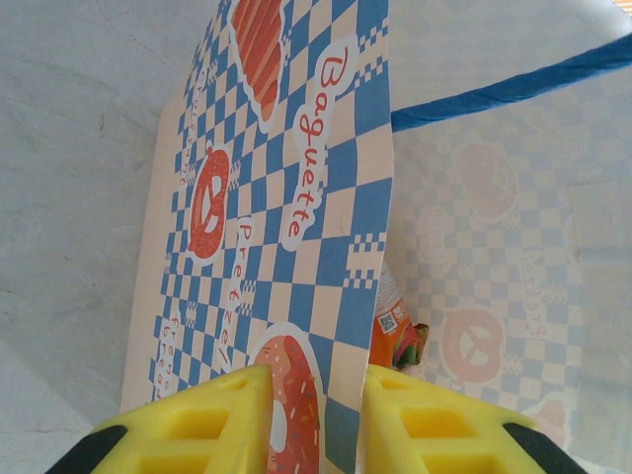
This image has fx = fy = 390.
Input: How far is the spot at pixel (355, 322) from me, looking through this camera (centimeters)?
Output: Looks like 8.4 centimeters.
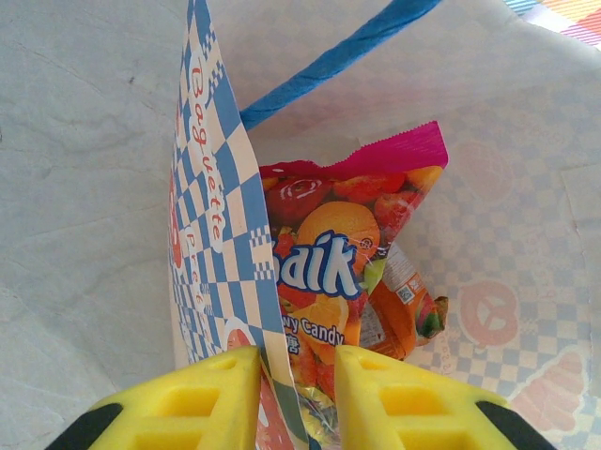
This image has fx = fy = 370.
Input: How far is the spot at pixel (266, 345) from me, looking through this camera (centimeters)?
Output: Looks like 10.0 centimeters.
